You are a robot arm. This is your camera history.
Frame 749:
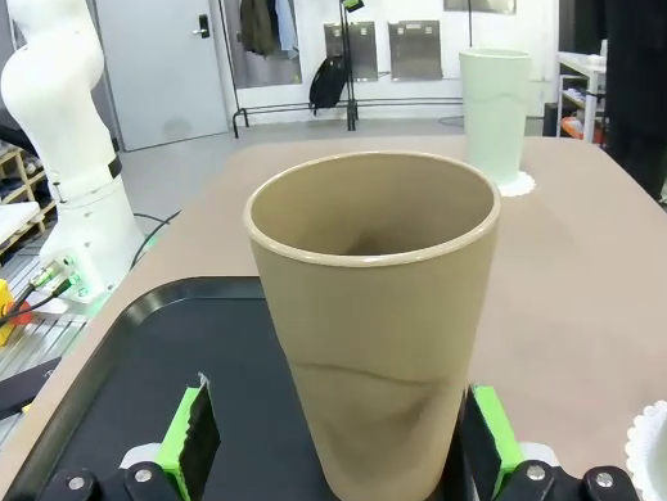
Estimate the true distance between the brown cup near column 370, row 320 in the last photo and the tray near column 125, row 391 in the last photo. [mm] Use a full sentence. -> The brown cup near column 370, row 320 in the last photo and the tray near column 125, row 391 in the last photo are 243 mm apart.
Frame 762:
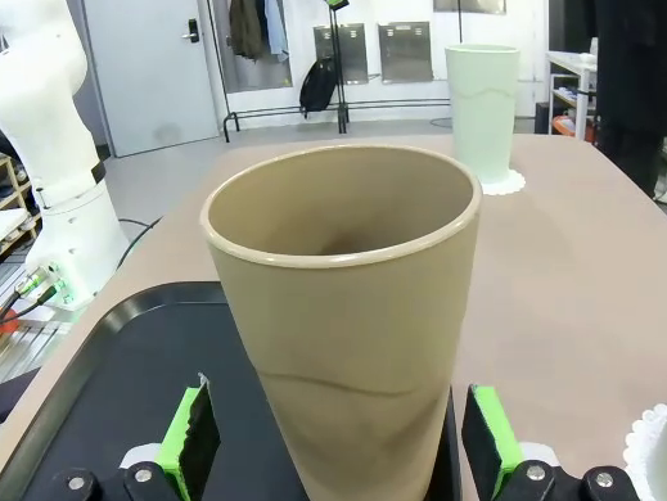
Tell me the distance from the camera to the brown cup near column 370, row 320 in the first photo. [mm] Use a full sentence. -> The brown cup near column 370, row 320 in the first photo appears at a camera distance of 130 mm.
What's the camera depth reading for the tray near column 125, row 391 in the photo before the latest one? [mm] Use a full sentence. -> The range from the camera to the tray near column 125, row 391 in the photo before the latest one is 297 mm.
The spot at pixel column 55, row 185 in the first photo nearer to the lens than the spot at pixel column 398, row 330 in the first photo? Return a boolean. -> false
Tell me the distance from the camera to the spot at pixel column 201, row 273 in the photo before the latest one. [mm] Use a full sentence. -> The range from the camera to the spot at pixel column 201, row 273 in the photo before the latest one is 424 mm.
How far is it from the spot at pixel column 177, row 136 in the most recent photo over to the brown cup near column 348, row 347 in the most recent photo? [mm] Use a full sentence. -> The Euclidean distance from the spot at pixel column 177, row 136 in the most recent photo to the brown cup near column 348, row 347 in the most recent photo measures 4193 mm.
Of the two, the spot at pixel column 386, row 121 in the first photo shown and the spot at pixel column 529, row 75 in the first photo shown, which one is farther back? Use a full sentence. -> Of the spot at pixel column 386, row 121 in the first photo shown and the spot at pixel column 529, row 75 in the first photo shown, the one with the larger depth is the spot at pixel column 386, row 121 in the first photo shown.
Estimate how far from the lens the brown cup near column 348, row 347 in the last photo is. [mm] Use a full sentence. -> Measured from the camera, the brown cup near column 348, row 347 in the last photo is 121 mm away.
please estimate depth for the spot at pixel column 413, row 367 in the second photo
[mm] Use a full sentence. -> The range from the camera to the spot at pixel column 413, row 367 in the second photo is 131 mm.
